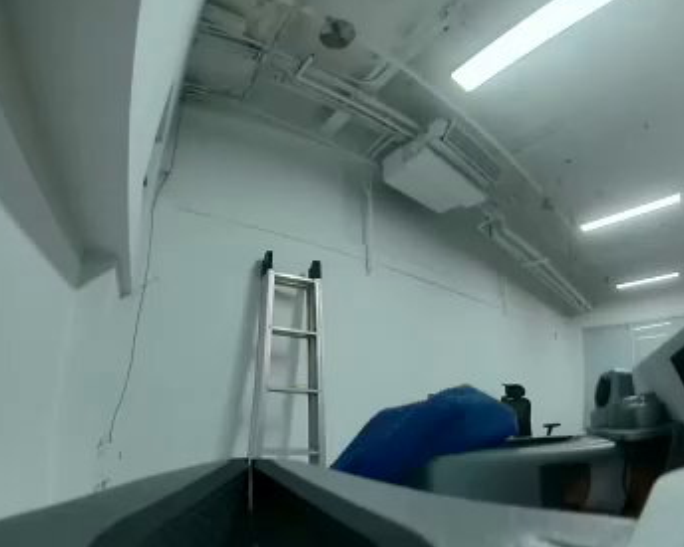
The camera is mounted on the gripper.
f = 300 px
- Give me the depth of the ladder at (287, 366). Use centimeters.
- 187.9cm
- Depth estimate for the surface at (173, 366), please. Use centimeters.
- 144.3cm
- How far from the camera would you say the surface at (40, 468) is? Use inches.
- 17.4in
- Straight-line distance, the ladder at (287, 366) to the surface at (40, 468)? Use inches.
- 59.4in
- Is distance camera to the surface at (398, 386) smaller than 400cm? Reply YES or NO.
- YES
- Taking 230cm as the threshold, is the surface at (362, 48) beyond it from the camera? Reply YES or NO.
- NO
